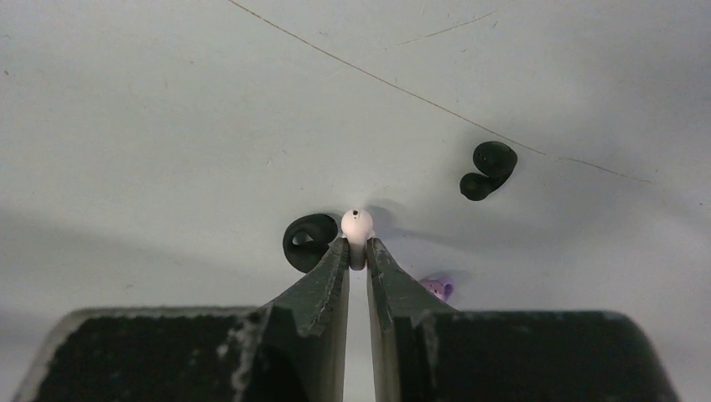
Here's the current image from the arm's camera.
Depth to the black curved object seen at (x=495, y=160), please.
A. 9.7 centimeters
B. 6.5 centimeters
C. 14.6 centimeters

C. 14.6 centimeters

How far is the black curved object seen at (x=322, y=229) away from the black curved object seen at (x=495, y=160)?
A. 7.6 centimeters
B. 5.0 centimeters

A. 7.6 centimeters

